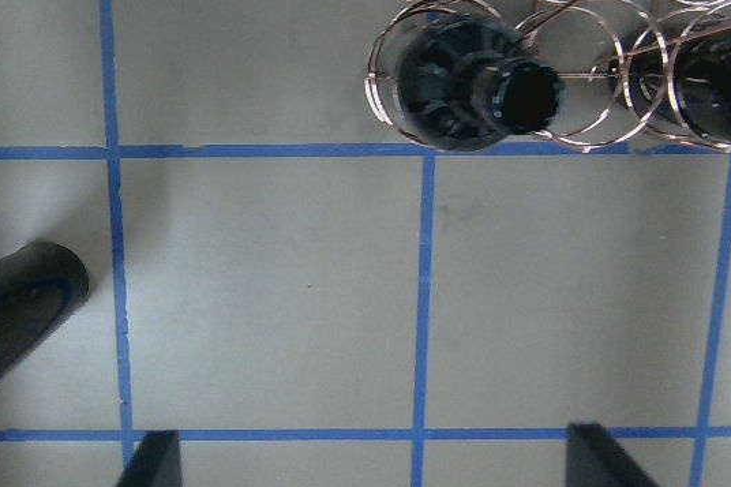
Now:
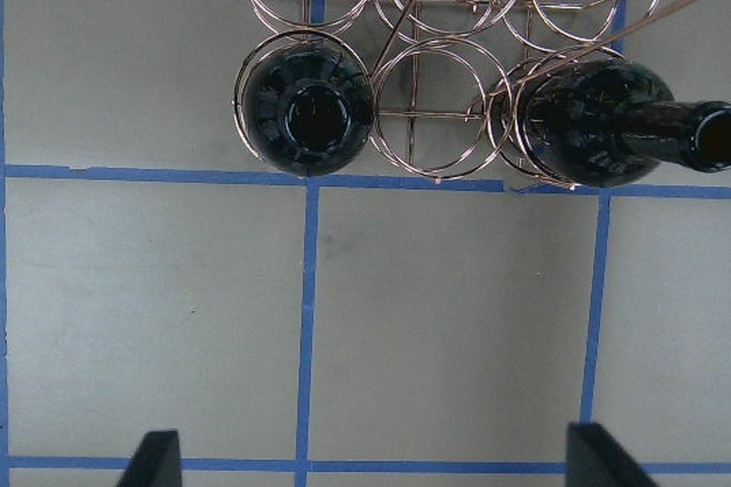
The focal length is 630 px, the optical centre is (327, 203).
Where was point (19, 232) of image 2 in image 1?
[136, 212]
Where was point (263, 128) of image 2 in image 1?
[423, 105]
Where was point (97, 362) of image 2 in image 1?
[216, 337]
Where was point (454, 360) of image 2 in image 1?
[575, 328]
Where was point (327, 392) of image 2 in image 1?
[446, 362]
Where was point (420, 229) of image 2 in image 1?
[541, 197]
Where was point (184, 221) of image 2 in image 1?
[299, 196]
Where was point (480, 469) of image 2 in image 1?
hidden
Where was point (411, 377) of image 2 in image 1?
[530, 345]
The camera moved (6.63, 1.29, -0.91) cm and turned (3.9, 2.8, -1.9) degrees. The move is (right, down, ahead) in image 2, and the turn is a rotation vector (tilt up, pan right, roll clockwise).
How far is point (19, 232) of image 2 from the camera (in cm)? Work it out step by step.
Match in image 1: (136, 212)
Lens distortion: small
Without the rotation = (136, 212) rotated by (-3.9, -2.8, 1.9) degrees = (100, 249)
Disparity in x = 100 - 19 = 81 px
Pixels from centre = 100 - 327 = -227 px
Depth = (focal length · move right - pixels from centre · move ahead) / disparity = (630 · 6.63 - (-227) · (-0.91)) / 81 = (4176.9 - 206.57) / 81 = 3970.33 / 81 = 49.0 cm
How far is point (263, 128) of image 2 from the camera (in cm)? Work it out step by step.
Match in image 1: (423, 105)
Lens distortion: small
Without the rotation = (423, 105) rotated by (-3.9, -2.8, 1.9) degrees = (393, 152)
Disparity in x = 393 - 263 = 130 px
Pixels from centre = 393 - 327 = 66 px
Depth = (focal length · move right - pixels from centre · move ahead) / disparity = (630 · 6.63 - 66 · (-0.91)) / 130 = (4176.9 - (-60.06)) / 130 = 4236.96 / 130 = 32.6 cm
